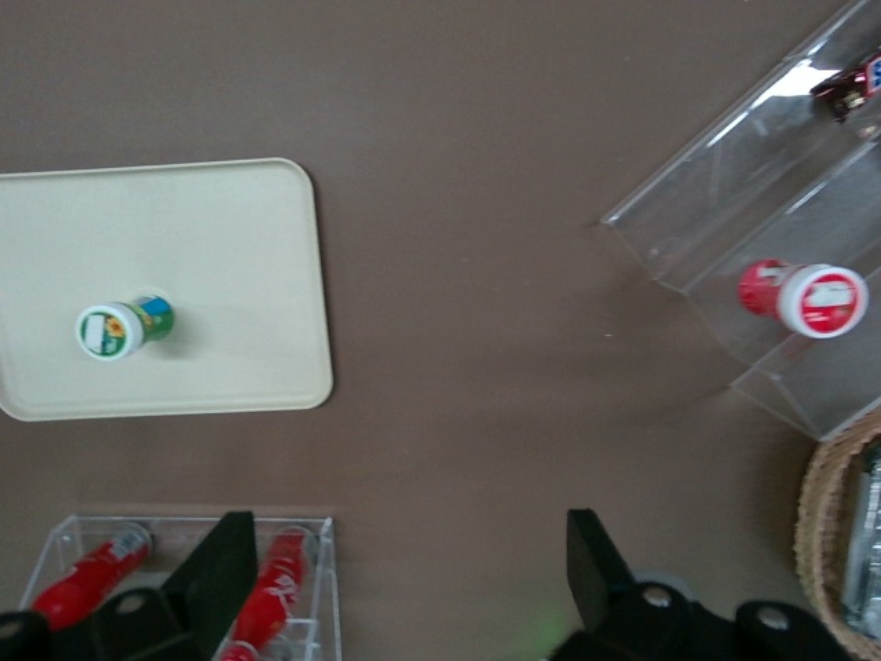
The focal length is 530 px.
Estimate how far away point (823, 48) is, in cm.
50.8
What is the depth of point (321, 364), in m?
0.583
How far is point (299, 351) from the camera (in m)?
0.581
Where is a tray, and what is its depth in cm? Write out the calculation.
Location: (236, 262)
Edges: (157, 167), (168, 415)
Size in the image = √((168 − 157)² + (415 − 167)²) = 248 px
Actual size ≈ 27.1 cm
Distance = focal length × actual size / size in the image = 530 × 27.1 / 248 = 57.9 cm
